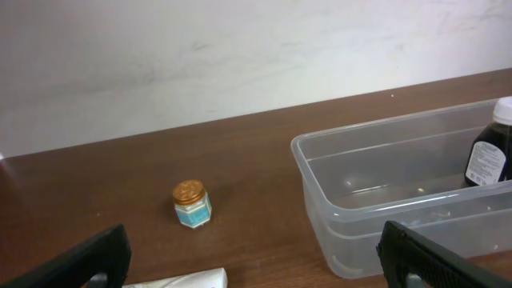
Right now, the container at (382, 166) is twenty-nine centimetres from the gripper tips.
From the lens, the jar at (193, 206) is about thirty-two centimetres away.
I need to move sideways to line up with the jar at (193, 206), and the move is eight centimetres to the left.
